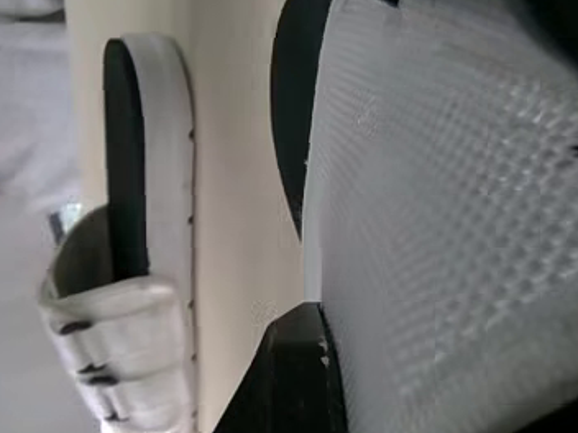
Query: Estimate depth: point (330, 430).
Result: Approx. 6.0cm
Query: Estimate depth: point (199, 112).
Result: Approx. 31.7cm
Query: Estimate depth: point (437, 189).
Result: Approx. 6.3cm
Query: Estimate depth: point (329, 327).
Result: Approx. 7.5cm
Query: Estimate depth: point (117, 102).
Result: Approx. 34.0cm
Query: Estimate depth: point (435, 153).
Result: Approx. 6.5cm
